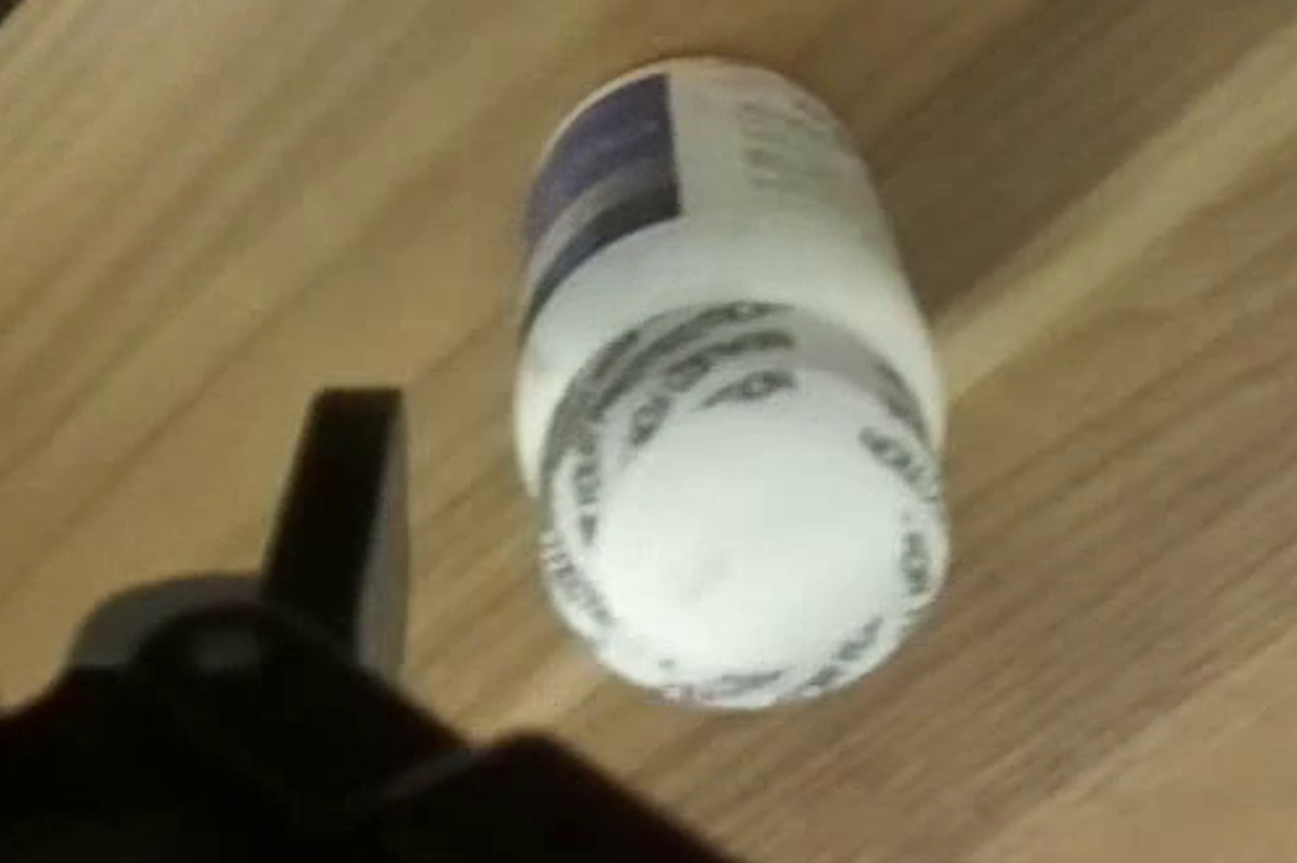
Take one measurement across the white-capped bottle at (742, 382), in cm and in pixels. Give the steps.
Actual span ≈ 4.3 cm
Edges: (515, 391), (938, 376)
Apparent span = √((938 − 515)² + (391 − 376)²) = 423 px
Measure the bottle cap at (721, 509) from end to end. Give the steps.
Actual span ≈ 3.8 cm
Edges: (542, 536), (938, 477)
Apparent span = √((938 − 542)² + (536 − 477)²) = 400 px
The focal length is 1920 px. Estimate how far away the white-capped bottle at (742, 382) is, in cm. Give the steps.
Distance from the camera = focal length × actual span ÷ apparent span = 1920 × 4.3 ÷ 423 = 19.5 cm
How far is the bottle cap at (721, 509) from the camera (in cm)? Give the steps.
Distance from the camera = focal length × actual span ÷ apparent span = 1920 × 3.8 ÷ 400 = 18.2 cm
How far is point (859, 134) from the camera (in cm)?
25.7
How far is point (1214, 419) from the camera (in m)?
0.272
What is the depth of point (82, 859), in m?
0.111
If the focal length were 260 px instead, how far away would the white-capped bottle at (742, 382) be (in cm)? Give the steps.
Distance from the camera = focal length × actual span ÷ apparent span = 260 × 4.3 ÷ 423 = 2.6 cm
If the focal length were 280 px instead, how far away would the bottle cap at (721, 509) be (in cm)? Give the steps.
Distance from the camera = focal length × actual span ÷ apparent span = 280 × 3.8 ÷ 400 = 2.7 cm
